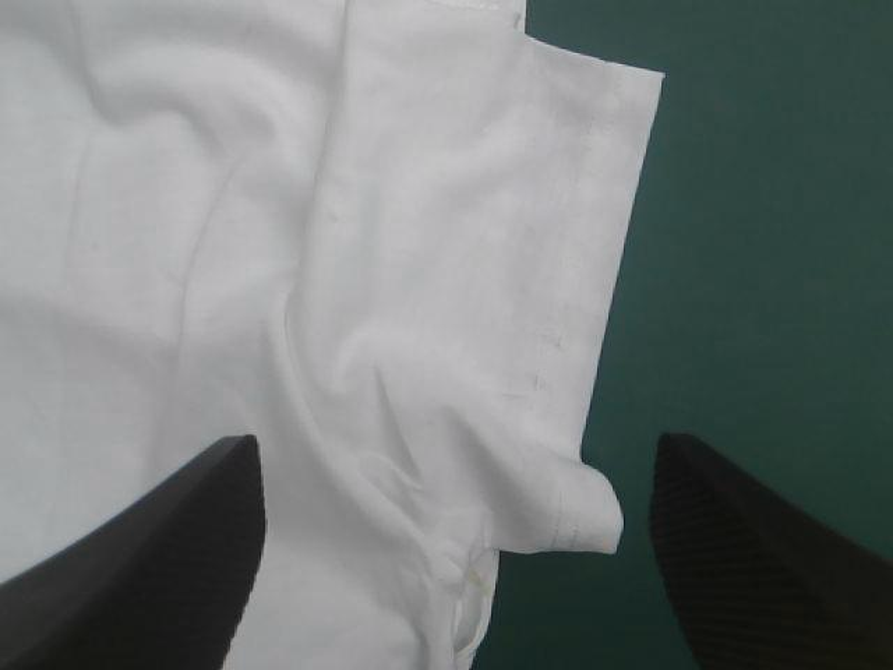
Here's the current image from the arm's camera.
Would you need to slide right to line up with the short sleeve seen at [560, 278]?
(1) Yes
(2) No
1
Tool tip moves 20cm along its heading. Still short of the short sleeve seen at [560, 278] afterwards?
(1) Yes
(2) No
2
